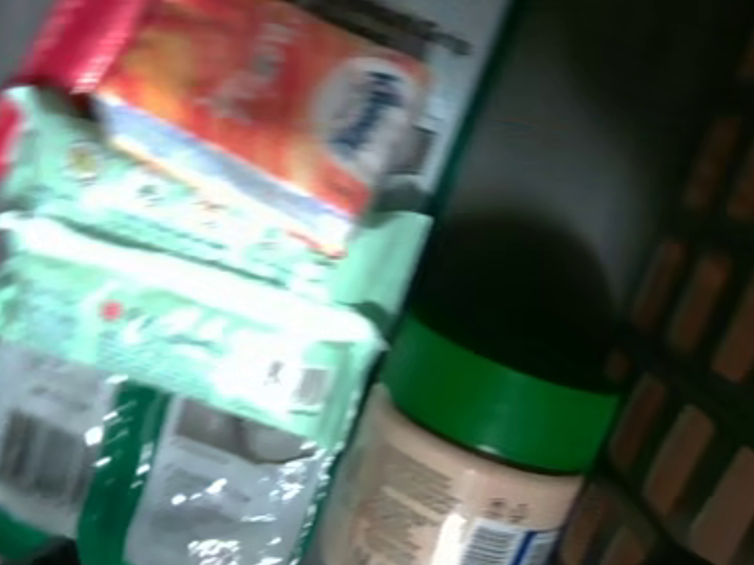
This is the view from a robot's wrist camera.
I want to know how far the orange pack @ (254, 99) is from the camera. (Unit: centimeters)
16.0 cm
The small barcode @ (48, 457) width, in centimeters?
3.7 cm
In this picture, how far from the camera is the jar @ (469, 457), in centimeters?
16.6 cm
